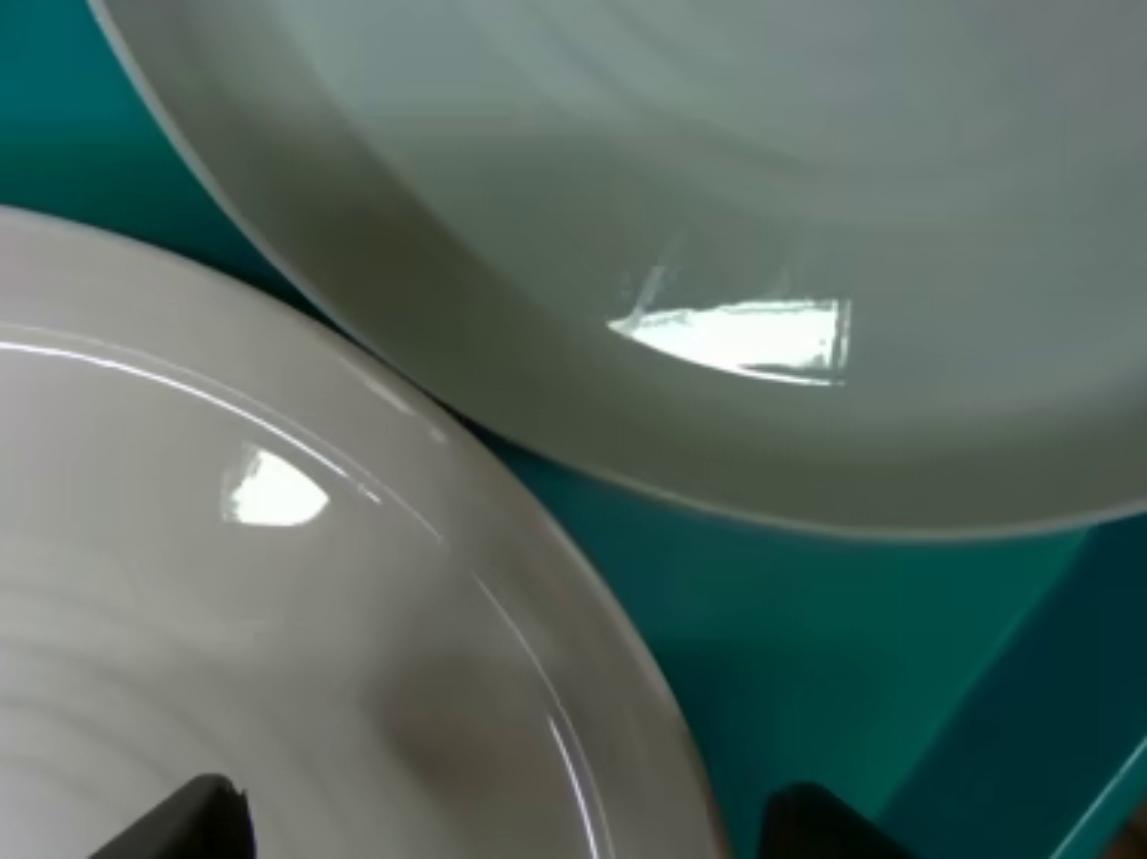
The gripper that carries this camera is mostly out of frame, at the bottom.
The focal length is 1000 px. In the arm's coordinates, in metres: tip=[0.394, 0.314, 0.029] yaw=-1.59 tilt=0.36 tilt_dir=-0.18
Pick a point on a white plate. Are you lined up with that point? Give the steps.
White plate: pixel (16, 539)
Where the gripper would land: (491, 769)
Offset right in the image: about -0.054 m
Offset up in the image: about 0.025 m
Image right, in the arm's axes = (cos(yaw), sin(yaw)) = (cos(-1.59), sin(-1.59)) = (-0.019, -1.000)
Image up, in the arm's axes = (-sin(yaw), cos(yaw)) = (1.000, -0.019)
Move = offset right * image right + offset up * image up = -0.054 * (-0.019, -1.000) + 0.025 * (1.000, -0.019) = (0.026, 0.054) m
Target = tip + move = (0.394, 0.314) + (0.026, 0.054) = (0.420, 0.368) m
Distance to move = sqrt(0.026^2 + 0.054^2) = 0.060 m
Lined up (within 0.02 m)? 0.060 >= 0.02, so no
